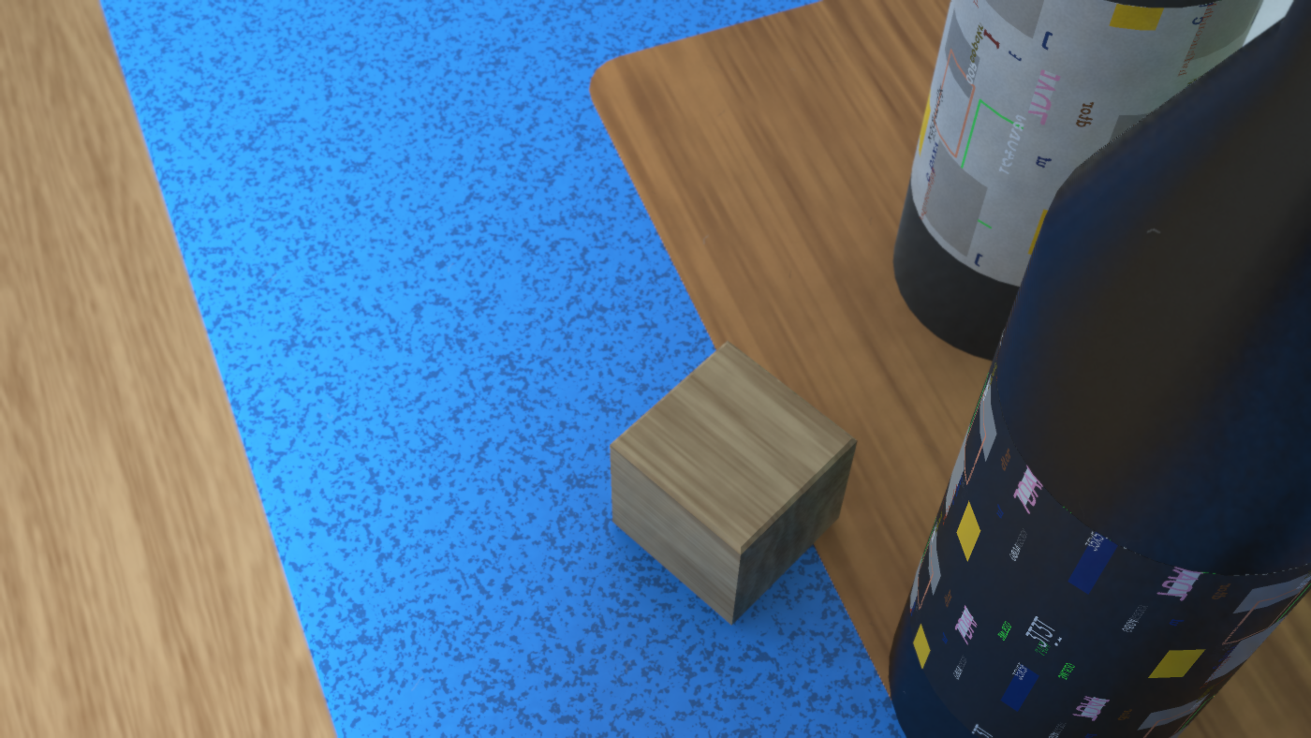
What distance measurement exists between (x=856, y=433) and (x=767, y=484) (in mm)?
73

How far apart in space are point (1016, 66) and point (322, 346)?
0.231m

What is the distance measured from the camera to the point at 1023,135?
0.386 m

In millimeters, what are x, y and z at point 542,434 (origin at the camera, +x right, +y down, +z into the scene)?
(-35, 20, 451)

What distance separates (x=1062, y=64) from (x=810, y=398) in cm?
13.8

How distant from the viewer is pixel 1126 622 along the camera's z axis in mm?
284

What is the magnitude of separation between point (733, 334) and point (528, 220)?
83 mm

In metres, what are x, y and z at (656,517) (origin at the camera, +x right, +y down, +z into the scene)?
(0.000, 0.041, 0.404)

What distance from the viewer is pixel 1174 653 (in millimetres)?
291

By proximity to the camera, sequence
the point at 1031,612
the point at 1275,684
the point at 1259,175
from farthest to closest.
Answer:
the point at 1275,684 > the point at 1031,612 > the point at 1259,175

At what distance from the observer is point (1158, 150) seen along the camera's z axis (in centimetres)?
23.1

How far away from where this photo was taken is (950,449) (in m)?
0.449

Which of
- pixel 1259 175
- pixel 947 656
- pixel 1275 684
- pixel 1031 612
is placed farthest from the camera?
pixel 1275 684

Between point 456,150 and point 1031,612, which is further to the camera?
point 456,150

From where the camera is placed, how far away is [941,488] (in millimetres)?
441

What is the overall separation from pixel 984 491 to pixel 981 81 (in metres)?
0.135

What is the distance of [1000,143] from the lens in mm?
393

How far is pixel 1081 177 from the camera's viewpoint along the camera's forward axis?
25.5cm

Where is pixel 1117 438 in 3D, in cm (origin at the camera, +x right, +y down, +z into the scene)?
(7.7, 1.2, 24.4)

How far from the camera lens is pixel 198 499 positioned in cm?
147.6

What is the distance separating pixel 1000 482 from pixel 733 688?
14.4 cm

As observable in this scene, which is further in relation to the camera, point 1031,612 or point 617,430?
point 617,430

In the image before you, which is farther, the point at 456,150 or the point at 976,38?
the point at 456,150
